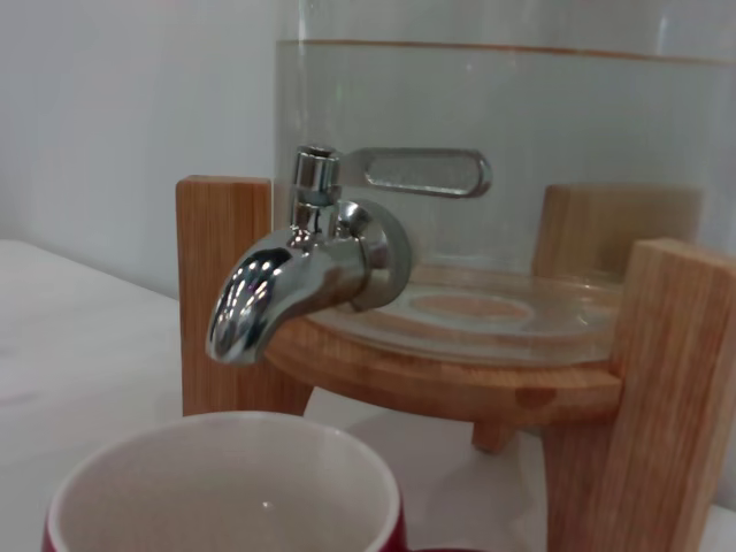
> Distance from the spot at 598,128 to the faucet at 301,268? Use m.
0.095 m
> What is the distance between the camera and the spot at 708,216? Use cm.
30.7 cm
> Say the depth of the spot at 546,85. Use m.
0.195 m
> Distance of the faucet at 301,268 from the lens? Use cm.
18.1 cm
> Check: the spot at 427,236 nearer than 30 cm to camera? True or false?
true
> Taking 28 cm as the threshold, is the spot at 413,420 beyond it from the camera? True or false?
true
